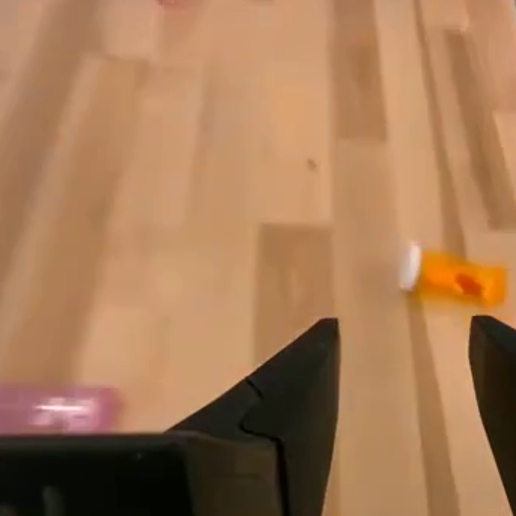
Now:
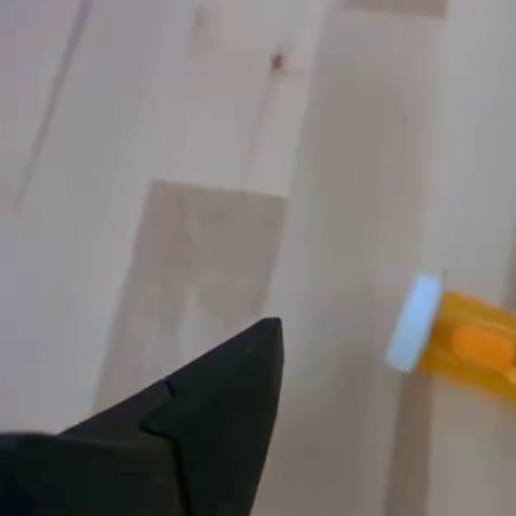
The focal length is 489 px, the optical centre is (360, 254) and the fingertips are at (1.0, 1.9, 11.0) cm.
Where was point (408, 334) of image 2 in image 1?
[408, 272]
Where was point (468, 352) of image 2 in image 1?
[435, 278]
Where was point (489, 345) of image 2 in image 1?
[444, 274]
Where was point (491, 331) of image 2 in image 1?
[444, 266]
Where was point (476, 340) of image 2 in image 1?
[438, 272]
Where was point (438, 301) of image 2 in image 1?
[420, 255]
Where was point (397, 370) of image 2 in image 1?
[404, 290]
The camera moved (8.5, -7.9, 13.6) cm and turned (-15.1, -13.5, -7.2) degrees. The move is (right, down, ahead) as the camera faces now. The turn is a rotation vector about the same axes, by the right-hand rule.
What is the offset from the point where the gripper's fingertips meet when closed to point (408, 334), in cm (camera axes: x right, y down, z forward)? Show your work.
In image 1: (408, 272)
Lens distortion: small
Without the rotation = (408, 272) rotated by (15.1, 13.5, 7.2) degrees = (538, 153)
Disparity in y = 153 - 334 = -181 px
Pixels from centre = 153 - 254 = -101 px
Depth = (focal length * move down - pixels from centre * move ahead) / disparity = (489 * (-7.9) - (-101) * 13.6) / (-181) = (-3863.1 - (-1373.6)) / (-181) = -2489.5 / (-181) = 13.8 cm
Right of the camera = (x - centre x) * depth / focal length = (408 - 360) * 13.8 / 489 = 1.4 cm
Down from the camera = (y - centre y) * depth / focal length = (334 - 254) * 13.8 / 489 = 2.3 cm
From the fingertips = (right, down, depth) - fingertips = (1.4, 2.3, 13.8) - (1.0, 1.9, 11.0) = (0.4, 0.4, 2.8) cm
Would closing now pinch that exact spot? no
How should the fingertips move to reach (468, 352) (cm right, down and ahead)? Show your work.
In image 1: (435, 278)
Lens distortion: small
Without the rotation = (435, 278) rotated by (15.1, 13.5, 7.2) degrees = (568, 162)
Disparity in y = 162 - 352 = -190 px
Pixels from centre = 162 - 254 = -92 px
Depth = (focal length * move down - pixels from centre * move ahead) / disparity = (489 * (-7.9) - (-92) * 13.6) / (-190) = (-3863.1 - (-1251.2)) / (-190) = -2611.9 / (-190) = 13.7 cm
Right of the camera = (x - centre x) * depth / focal length = (468 - 360) * 13.7 / 489 = 3.0 cm
Down from the camera = (y - centre y) * depth / focal length = (352 - 254) * 13.7 / 489 = 2.7 cm
From the fingertips = (right, down, depth) - fingertips = (3.0, 2.7, 13.7) - (1.0, 1.9, 11.0) = (2.0, 0.8, 2.7) cm
Would closing now pinch that exact spot? no
